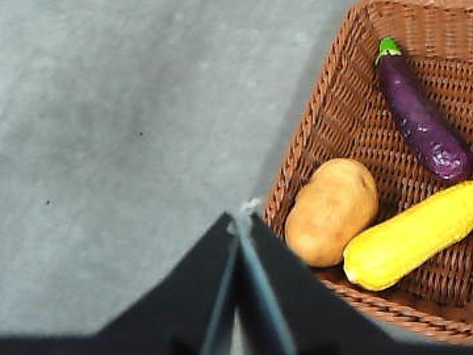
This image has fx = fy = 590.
To put the orange-brown potato at the image centre by turning the camera, should the camera turn right or left?
right
If you stood behind the lens, would the purple eggplant be on your right compared to the orange-brown potato?
yes
Measuring distance in pixels from the image's bottom edge, which of the corn or the purple eggplant is farther?
the purple eggplant
If each half of the frame held a separate inventory, which half's inventory, right or left, would be missing the purple eggplant?
left
Panning which way, left or right, would bring the corn through the centre of the view before it exits?
right
